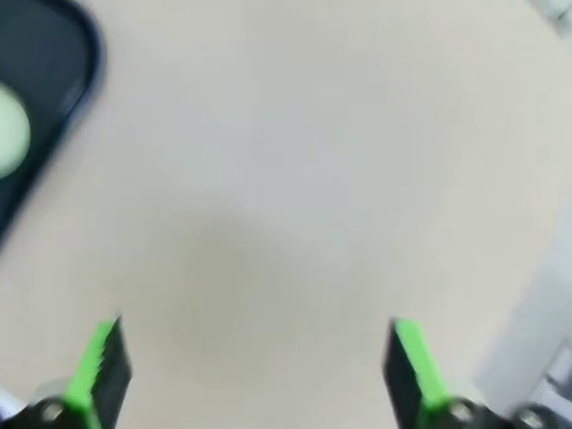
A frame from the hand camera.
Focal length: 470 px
Operator: What distance is the spot at (287, 427) from the camera at?
Robot: 398 mm
Operator: Say the depth of the spot at (20, 356).
Robot: 334 mm
Operator: depth check: the spot at (532, 347) beyond the spot at (25, 387)? Yes or no?
Robot: yes
Operator: How far from the camera would you say the spot at (212, 310) is?
Robot: 370 mm
Operator: Need depth of the spot at (114, 267) from the camera.
Robot: 347 mm
Operator: How far is the spot at (346, 110) from where the picture was taken?
Robot: 379 mm
Operator: I'm wondering how far the spot at (287, 427) is from the spot at (25, 387).
Robot: 230 mm
